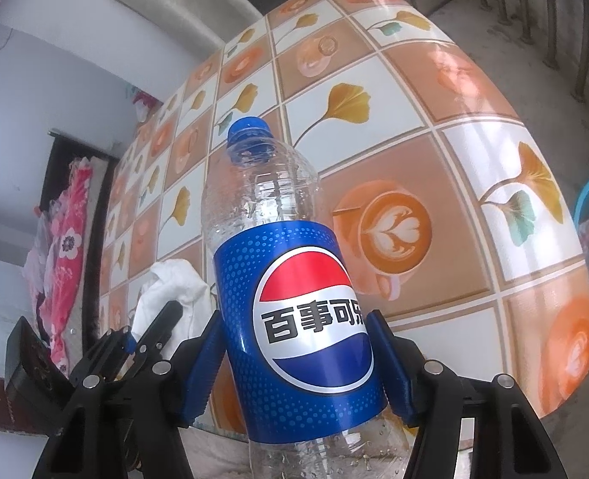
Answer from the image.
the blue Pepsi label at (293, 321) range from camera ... 9.0 centimetres
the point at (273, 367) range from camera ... 8.5 centimetres
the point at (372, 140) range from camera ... 16.0 centimetres
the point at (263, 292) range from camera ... 9.7 centimetres
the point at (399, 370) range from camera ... 7.5 centimetres
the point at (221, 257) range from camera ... 11.3 centimetres
